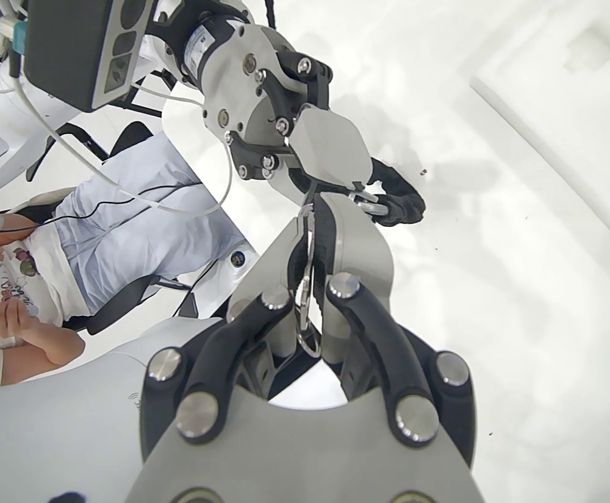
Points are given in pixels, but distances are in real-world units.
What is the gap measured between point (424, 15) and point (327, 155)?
1.192 ft

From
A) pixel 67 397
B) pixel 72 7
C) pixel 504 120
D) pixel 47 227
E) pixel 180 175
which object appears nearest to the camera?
pixel 72 7

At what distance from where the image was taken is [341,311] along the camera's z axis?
7.8cm

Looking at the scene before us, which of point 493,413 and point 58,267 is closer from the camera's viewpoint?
point 493,413

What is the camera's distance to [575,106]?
26.7cm

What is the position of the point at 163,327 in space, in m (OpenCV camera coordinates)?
(-0.243, 0.128, 0.521)

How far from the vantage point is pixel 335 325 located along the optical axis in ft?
0.271

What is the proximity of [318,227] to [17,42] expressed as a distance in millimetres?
146

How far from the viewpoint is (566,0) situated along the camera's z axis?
243 millimetres

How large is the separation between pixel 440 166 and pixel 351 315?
363mm

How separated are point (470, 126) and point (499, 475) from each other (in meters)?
0.491

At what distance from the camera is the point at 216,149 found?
1.746ft

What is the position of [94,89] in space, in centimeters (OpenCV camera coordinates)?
(-8.8, -6.7, 11.3)

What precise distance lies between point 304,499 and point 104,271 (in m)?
0.883

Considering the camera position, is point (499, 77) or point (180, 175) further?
point (180, 175)

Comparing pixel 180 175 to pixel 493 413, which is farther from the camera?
pixel 180 175

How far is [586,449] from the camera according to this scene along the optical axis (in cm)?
35.3

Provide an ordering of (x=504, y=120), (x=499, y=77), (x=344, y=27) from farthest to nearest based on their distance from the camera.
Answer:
(x=344, y=27) → (x=504, y=120) → (x=499, y=77)

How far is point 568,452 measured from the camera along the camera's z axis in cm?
36.4

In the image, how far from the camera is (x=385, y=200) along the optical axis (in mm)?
161

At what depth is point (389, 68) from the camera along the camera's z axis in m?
0.371

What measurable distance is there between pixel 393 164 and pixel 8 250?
91.6 cm

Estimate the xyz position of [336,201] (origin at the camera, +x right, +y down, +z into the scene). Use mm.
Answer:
(12, -20, 117)
